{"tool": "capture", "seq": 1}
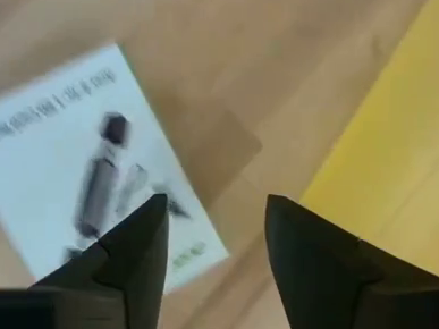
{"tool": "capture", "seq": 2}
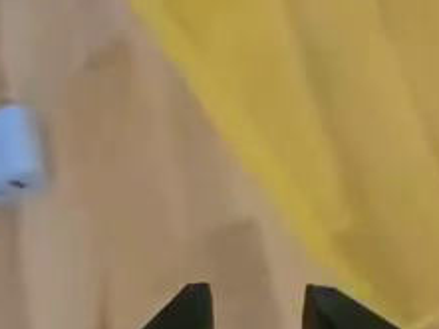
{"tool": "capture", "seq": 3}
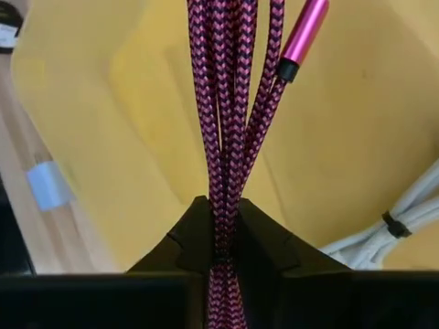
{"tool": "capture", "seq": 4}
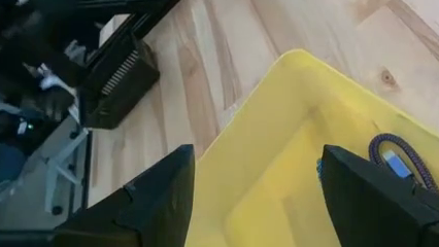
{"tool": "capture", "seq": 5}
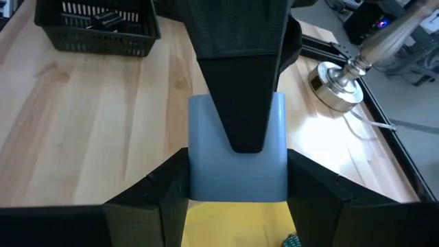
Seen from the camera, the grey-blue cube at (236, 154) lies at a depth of 4 inches.
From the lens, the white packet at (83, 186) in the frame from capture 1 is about 7 inches away.
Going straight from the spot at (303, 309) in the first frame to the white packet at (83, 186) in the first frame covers 5 inches.
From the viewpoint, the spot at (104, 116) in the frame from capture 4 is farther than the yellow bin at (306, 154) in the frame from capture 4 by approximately 9 inches.
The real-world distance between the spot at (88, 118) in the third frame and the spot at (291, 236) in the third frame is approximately 9 inches.
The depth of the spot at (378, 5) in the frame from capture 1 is 8 inches.
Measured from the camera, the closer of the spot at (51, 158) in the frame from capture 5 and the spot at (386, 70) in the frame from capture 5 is the spot at (51, 158) in the frame from capture 5.
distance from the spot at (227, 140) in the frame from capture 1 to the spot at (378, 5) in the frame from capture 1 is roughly 5 inches
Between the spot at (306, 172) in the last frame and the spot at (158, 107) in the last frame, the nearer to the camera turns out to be the spot at (306, 172) in the last frame.
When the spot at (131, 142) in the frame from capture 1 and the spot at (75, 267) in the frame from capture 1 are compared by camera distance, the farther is the spot at (131, 142) in the frame from capture 1.
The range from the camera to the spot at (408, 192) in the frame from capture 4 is 3 inches.
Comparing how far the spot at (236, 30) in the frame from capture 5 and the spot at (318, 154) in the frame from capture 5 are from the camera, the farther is the spot at (318, 154) in the frame from capture 5.
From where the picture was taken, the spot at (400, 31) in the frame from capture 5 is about 16 inches away.
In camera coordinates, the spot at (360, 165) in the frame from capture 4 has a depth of 3 inches.
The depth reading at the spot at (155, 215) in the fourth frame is 3 inches.
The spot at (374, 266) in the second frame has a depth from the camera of 11 inches.
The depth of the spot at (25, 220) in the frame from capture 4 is 118 inches.
